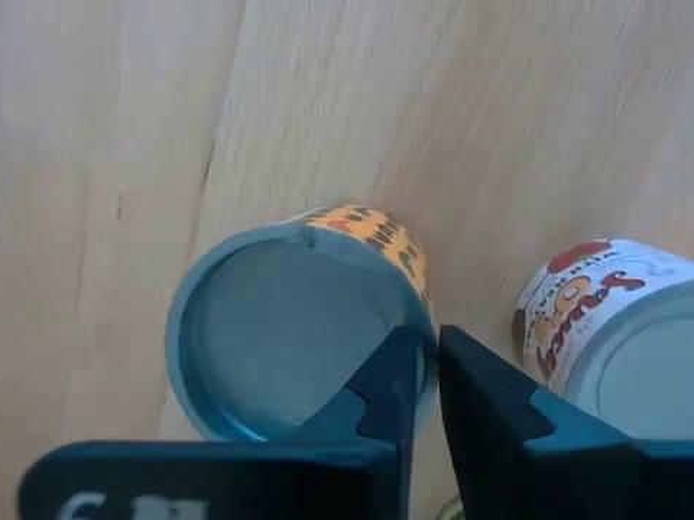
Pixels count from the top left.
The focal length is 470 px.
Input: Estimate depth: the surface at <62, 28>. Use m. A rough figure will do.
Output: 0.21 meters
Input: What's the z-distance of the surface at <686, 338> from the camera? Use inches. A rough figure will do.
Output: 4 inches
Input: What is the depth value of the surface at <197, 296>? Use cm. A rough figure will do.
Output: 11 centimeters
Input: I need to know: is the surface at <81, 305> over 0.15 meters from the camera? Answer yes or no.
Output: Yes
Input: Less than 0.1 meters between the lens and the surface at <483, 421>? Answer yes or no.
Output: Yes
